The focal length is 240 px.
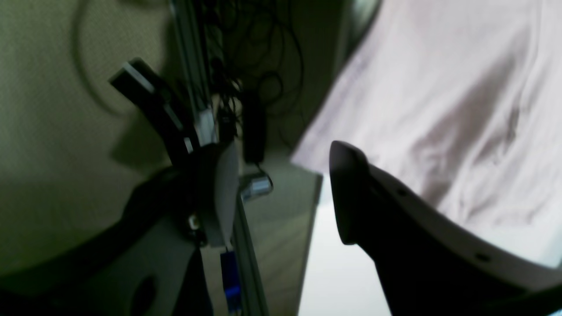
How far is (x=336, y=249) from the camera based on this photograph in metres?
0.21

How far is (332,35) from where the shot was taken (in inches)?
4.26

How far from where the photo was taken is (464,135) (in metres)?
0.17

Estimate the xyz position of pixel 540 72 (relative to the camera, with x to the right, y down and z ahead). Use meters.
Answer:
(0.177, -0.059, 0.161)

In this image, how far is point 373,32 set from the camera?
0.353 feet

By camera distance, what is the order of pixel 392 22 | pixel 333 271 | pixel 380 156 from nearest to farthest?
pixel 392 22 → pixel 380 156 → pixel 333 271

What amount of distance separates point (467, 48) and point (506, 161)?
12.6 cm

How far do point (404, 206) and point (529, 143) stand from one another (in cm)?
22.4

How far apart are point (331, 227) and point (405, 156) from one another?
3.03 inches

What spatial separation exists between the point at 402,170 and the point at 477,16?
0.312ft

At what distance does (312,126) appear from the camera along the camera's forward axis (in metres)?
0.13

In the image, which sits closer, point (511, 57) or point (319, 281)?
point (511, 57)

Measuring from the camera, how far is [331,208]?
0.582 ft

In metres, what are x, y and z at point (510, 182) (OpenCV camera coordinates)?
(0.212, 0.022, 0.220)

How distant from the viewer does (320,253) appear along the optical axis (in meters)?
0.21

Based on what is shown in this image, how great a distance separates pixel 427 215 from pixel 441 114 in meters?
0.11

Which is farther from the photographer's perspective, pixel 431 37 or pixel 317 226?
pixel 317 226

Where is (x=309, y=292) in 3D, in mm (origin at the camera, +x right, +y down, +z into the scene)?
(28, 134, 241)

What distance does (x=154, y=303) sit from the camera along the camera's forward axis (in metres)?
0.07

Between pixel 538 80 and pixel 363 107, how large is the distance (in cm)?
14.2

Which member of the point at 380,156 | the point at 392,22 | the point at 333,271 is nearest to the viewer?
the point at 392,22

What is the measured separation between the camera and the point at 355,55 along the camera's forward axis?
0.11m
